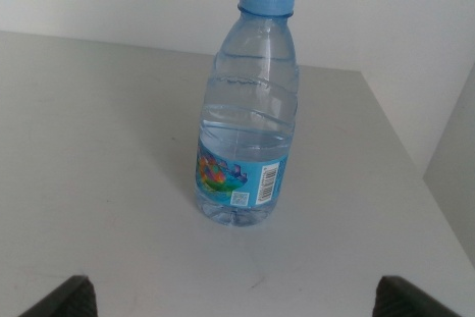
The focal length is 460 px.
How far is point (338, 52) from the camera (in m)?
0.59
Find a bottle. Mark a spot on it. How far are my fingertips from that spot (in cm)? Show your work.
Where the fingertips would meet: at (238, 305), depth: about 11.9 cm
Bottle: at (250, 97), depth: about 28.4 cm
Ahead = object depth - fingertip depth = 28.4 - 11.9 = 16.5 cm
Right of the fingertips: about 1.6 cm
Down from the fingertips: about -8.4 cm
Total distance = sqrt(ahead^2 + right^2 + down^2) = sqrt(16.5^2 + 1.6^2 + (-8.4)^2) = 18.6 cm
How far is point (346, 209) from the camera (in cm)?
37.3
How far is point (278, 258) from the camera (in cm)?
32.1
